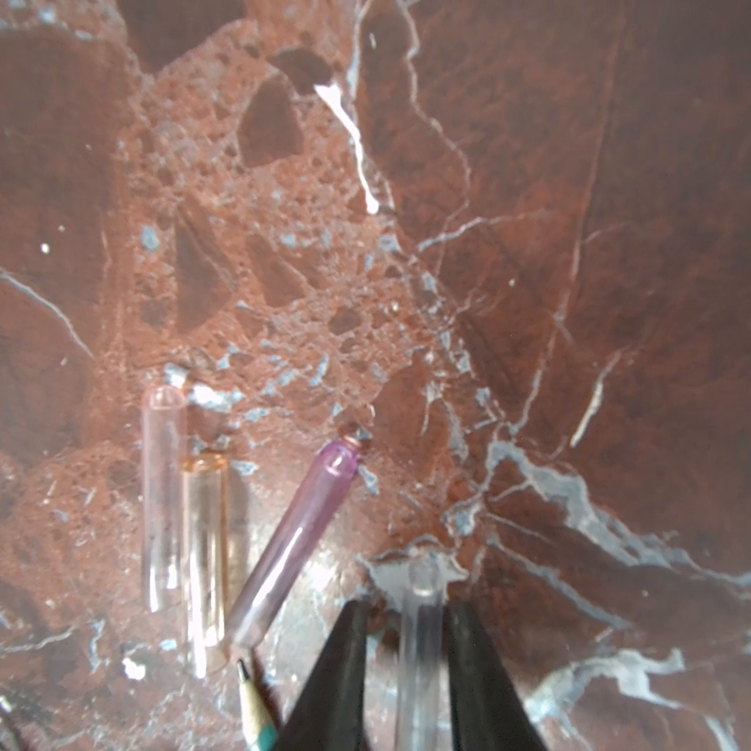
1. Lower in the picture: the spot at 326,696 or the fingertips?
the spot at 326,696
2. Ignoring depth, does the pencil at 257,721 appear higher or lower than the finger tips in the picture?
lower
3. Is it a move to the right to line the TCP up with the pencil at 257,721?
no
